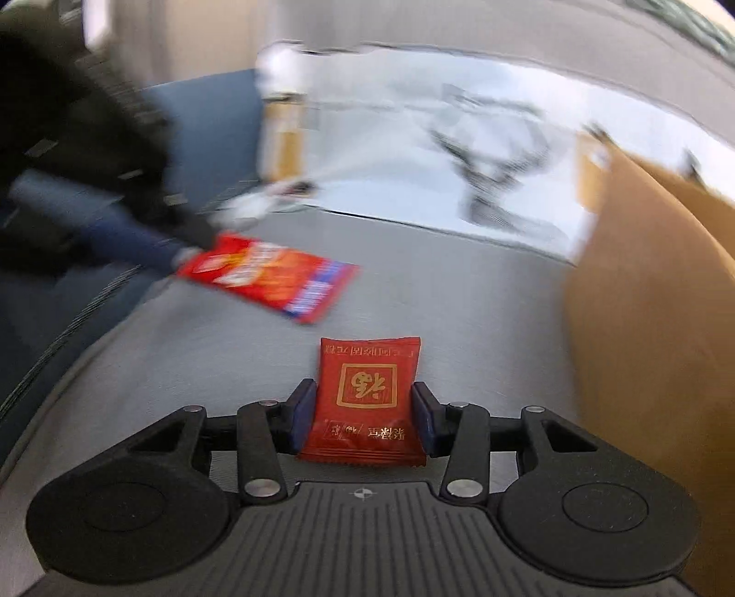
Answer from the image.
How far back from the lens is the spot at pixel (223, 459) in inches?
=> 5.4 inches.
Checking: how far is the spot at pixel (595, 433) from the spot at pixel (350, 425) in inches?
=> 5.2 inches.
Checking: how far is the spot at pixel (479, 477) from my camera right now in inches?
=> 2.4 inches.
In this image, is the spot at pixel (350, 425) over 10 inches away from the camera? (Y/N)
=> N.
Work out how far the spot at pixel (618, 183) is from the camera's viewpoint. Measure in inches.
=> 6.3 inches.
